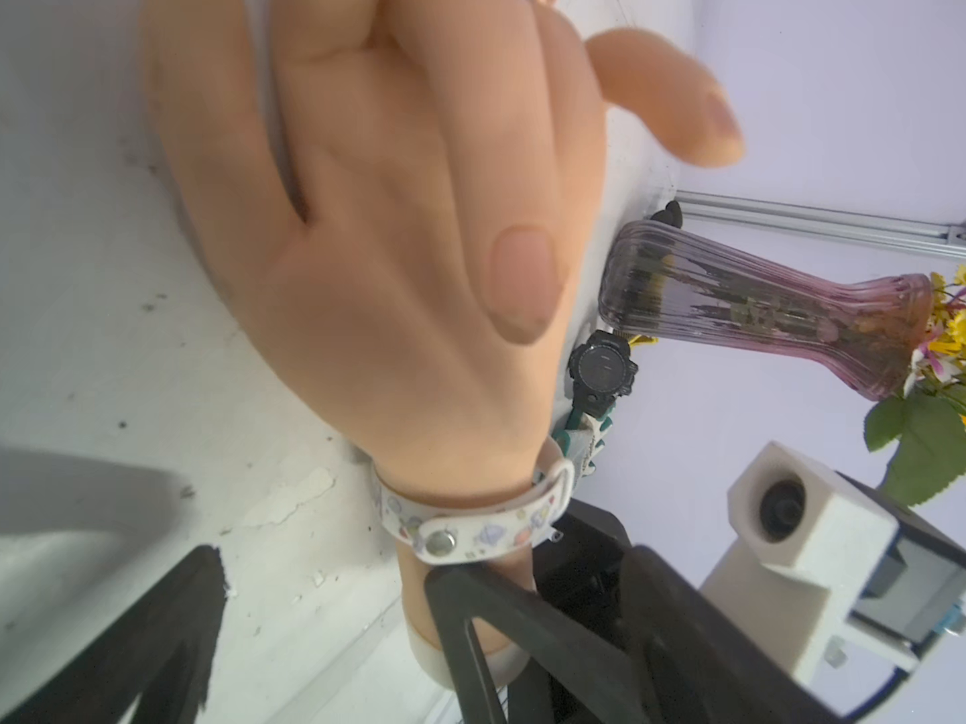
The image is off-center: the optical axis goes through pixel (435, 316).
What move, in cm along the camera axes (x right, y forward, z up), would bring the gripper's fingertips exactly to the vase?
[23.9, 31.4, 7.3]
